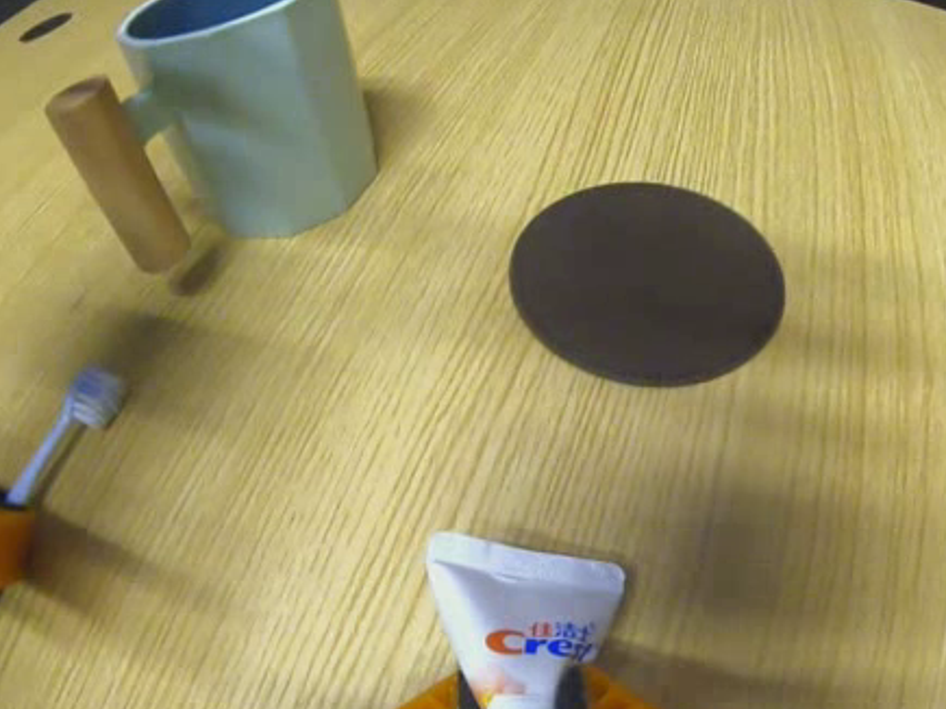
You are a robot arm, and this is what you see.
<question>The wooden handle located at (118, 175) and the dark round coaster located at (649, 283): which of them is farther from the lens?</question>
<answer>dark round coaster</answer>
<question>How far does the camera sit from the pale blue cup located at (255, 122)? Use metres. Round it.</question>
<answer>0.18</answer>
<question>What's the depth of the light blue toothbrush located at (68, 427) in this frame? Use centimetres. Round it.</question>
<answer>18</answer>
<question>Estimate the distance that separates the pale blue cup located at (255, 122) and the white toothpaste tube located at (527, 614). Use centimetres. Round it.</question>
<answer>16</answer>
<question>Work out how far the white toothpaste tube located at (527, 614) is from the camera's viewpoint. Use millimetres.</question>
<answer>138</answer>
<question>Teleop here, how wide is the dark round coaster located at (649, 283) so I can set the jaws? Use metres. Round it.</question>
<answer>0.08</answer>
